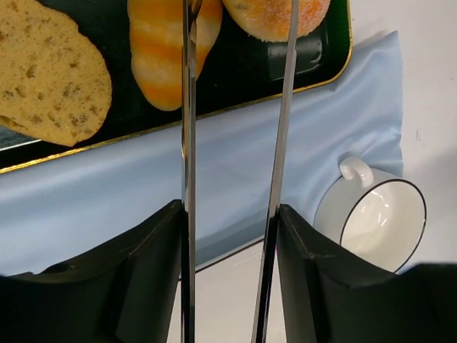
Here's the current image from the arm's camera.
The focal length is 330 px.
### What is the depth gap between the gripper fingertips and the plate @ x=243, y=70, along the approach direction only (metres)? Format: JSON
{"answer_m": 0.151}

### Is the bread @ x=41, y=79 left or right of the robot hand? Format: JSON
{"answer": "left"}

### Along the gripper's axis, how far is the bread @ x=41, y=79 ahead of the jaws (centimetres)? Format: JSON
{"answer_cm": 8.6}

